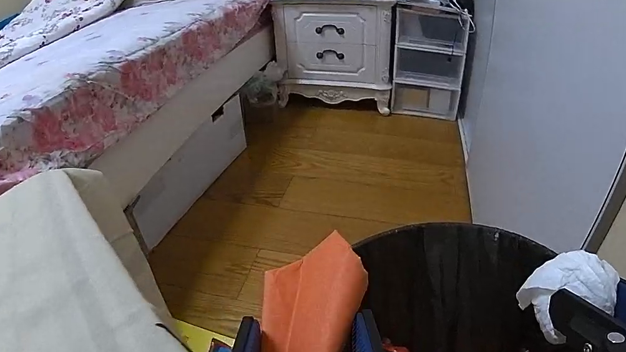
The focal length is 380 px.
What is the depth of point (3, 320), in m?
0.17
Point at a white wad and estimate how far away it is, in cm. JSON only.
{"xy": [576, 278], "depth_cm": 13.4}
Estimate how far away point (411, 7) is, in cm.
134.3
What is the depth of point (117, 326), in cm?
17.1
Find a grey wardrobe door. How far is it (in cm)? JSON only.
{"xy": [570, 32], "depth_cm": 43.3}
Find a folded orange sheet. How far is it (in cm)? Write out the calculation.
Position in the image: (311, 312)
Edges: (260, 315), (352, 321)
Apparent span = √((352 - 260)² + (321 - 315)²) = 92 px
True span ≈ 3.0 cm
Distance from the camera = focal length · true span / apparent span = 380 · 3.0 / 92 = 12.4 cm
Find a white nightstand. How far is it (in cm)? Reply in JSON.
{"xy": [332, 44], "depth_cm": 150.9}
